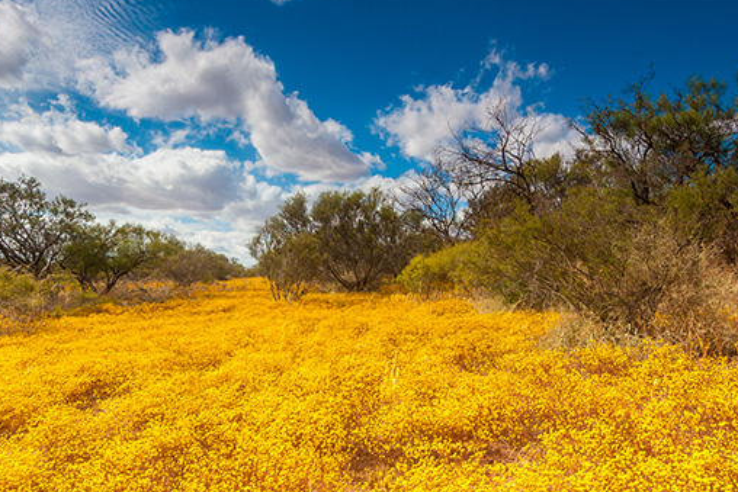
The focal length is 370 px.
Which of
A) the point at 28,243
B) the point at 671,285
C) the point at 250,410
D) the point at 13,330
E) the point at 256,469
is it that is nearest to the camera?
the point at 256,469

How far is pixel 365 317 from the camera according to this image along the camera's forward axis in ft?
34.7

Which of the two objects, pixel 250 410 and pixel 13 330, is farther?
pixel 13 330

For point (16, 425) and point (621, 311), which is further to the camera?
point (621, 311)

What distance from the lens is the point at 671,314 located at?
18.4ft

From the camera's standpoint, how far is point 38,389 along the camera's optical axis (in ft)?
18.9

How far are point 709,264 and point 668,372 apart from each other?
432 centimetres

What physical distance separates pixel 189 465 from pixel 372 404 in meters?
1.92

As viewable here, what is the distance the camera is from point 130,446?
386 centimetres

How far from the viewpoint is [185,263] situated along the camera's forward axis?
25.5 meters

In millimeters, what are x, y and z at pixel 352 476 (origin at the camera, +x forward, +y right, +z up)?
(3400, -129, -2008)

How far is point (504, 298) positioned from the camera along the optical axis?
10192 mm

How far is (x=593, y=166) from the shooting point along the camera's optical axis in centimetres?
1364

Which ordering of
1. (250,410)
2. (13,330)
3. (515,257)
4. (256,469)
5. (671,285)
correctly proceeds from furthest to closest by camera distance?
(13,330) > (515,257) > (671,285) > (250,410) > (256,469)

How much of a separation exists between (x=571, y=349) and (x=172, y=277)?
83.9 feet

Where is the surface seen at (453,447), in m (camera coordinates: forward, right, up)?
(3.65, 0.83, -1.93)

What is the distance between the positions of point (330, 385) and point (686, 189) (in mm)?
10147

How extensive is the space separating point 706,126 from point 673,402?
12.3 meters

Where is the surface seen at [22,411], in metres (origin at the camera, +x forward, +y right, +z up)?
(5.10, -4.30, -2.05)

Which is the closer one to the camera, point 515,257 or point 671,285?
point 671,285

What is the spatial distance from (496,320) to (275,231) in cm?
1292

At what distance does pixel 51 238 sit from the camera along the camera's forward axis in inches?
669

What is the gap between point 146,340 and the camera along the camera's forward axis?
903 centimetres
